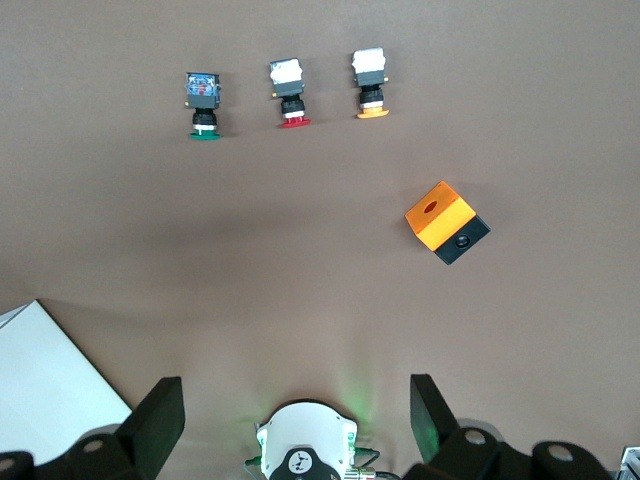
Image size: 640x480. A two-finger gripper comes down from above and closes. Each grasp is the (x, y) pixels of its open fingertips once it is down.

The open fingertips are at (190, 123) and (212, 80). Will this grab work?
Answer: No

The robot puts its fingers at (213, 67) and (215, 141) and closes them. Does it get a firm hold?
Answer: Yes

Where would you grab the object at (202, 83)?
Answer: [[182, 103], [229, 107]]

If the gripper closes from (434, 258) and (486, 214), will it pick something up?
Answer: Yes

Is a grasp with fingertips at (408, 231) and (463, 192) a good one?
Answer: Yes

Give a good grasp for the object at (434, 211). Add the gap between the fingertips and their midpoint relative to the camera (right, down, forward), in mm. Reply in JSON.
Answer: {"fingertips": [[422, 246], [463, 190]], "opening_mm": 90, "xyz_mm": [157, -29, 508]}

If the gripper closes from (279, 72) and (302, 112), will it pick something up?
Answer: No

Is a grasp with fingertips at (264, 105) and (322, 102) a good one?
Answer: Yes

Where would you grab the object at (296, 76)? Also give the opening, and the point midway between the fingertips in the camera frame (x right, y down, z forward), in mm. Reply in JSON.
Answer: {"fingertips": [[270, 96], [312, 89]], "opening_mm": 54, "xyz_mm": [-38, -183, 477]}

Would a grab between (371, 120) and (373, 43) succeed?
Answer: Yes

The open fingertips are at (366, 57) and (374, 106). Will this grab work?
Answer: No

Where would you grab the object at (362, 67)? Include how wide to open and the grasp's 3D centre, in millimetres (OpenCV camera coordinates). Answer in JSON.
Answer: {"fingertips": [[347, 86], [393, 79]], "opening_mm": 57, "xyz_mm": [59, -194, 473]}

